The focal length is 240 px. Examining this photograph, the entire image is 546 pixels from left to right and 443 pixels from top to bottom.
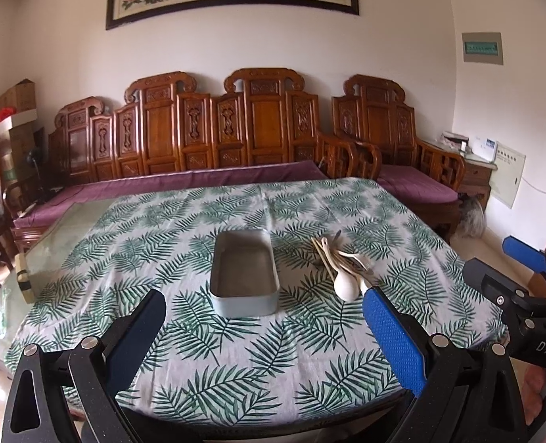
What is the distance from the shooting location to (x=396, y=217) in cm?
72.5

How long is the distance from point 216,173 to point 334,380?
129.4 cm

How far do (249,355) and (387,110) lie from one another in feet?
5.895

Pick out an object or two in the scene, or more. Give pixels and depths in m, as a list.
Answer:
- grey rectangular tin (244, 274): 0.507 m
- table (225, 356): 0.336 m
- carved wooden sofa (205, 130): 1.450 m

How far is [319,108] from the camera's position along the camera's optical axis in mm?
1534

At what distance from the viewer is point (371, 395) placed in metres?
0.271

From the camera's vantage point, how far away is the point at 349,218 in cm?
71.4

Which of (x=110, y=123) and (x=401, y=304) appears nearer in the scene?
(x=401, y=304)

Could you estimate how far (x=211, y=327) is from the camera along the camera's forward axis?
0.387m

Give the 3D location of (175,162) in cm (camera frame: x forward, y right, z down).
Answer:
(147.9, -63.5, -39.0)

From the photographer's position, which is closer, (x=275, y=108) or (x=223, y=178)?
(x=223, y=178)

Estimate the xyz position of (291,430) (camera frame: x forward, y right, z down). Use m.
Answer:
(0.248, 0.030, 0.294)

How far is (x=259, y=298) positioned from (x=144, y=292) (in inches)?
10.08

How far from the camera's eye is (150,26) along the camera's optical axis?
43.66 inches

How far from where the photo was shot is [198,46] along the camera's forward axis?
125.4cm

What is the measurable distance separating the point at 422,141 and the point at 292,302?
1.706 meters

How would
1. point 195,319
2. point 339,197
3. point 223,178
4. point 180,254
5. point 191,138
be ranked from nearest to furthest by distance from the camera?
1. point 195,319
2. point 180,254
3. point 339,197
4. point 223,178
5. point 191,138

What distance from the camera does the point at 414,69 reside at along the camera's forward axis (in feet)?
4.683
